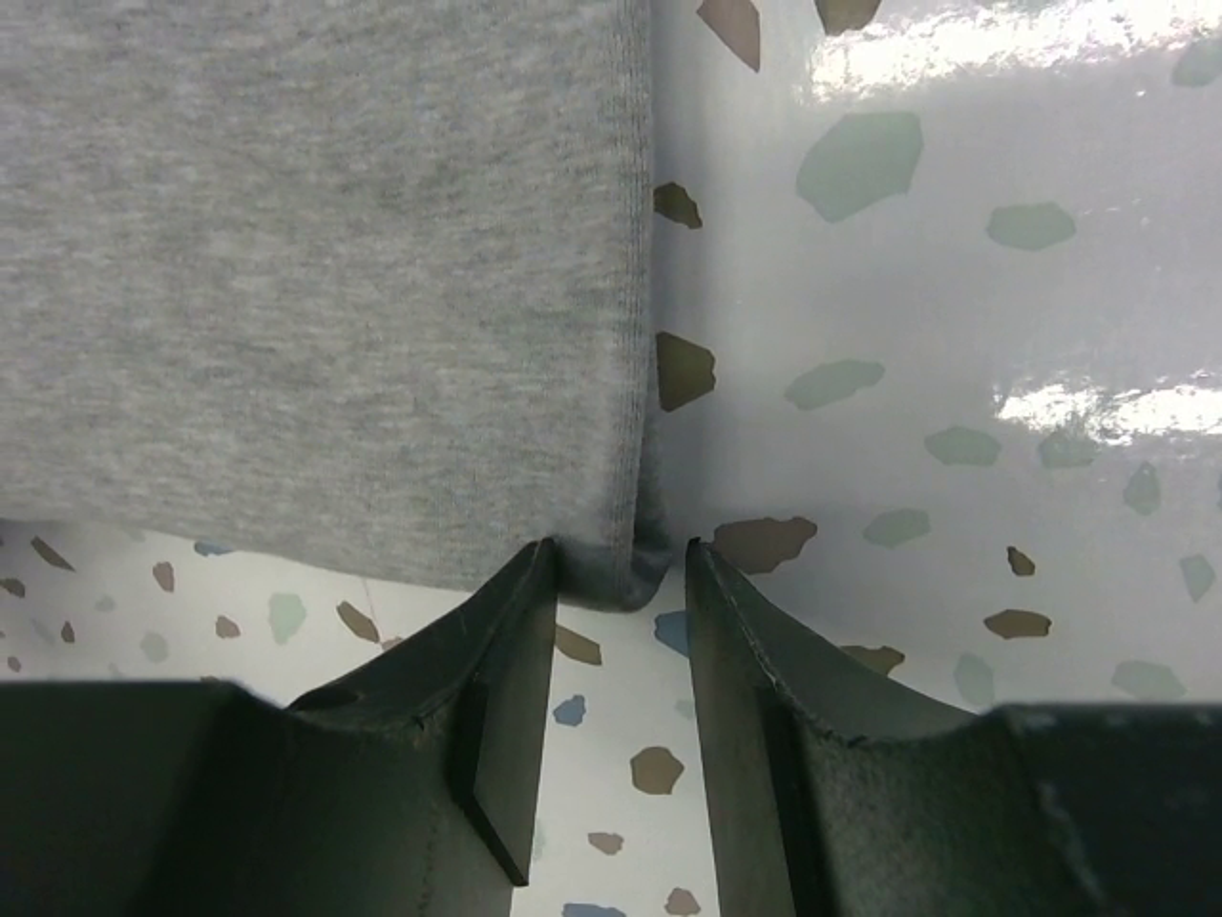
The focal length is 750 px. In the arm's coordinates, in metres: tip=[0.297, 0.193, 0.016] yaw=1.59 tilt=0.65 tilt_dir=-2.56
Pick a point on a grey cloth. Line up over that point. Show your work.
Grey cloth: pixel (325, 256)
Going straight down, the gripper lands at: (619, 560)
Error right in the image ~ -0.059 m
Error up in the image ~ 0.057 m
Image right, in the arm's axes = (cos(yaw), sin(yaw)) = (cos(1.59), sin(1.59)) = (-0.019, 1.000)
Image up, in the arm's axes = (-sin(yaw), cos(yaw)) = (-1.000, -0.019)
Move = error right * image right + error up * image up = -0.059 * (-0.019, 1.000) + 0.057 * (-1.000, -0.019) = (-0.056, -0.060) m
Goal = tip + move = (0.297, 0.193) + (-0.056, -0.060) = (0.241, 0.133) m
Length of the move = sqrt((-0.056)**2 + (-0.060)**2) = 0.082 m
Lined up before the move (within 0.02 m)? 0.082 >= 0.02, so no
